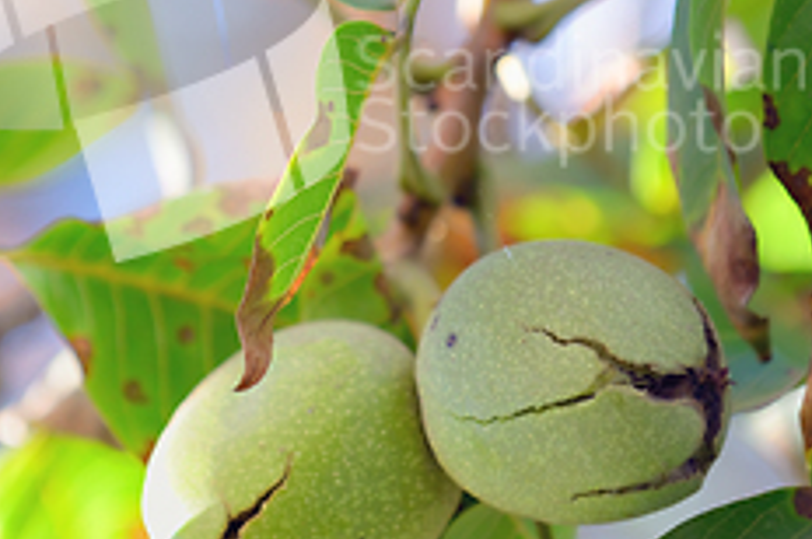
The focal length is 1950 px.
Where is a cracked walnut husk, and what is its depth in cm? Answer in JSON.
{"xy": [572, 383], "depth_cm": 26.5}
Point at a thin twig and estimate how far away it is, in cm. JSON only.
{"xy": [477, 64], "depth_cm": 33.2}
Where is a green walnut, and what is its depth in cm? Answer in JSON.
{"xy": [299, 481], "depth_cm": 27.3}
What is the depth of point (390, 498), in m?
0.279
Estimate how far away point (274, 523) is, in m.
0.272
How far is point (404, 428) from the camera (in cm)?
28.2
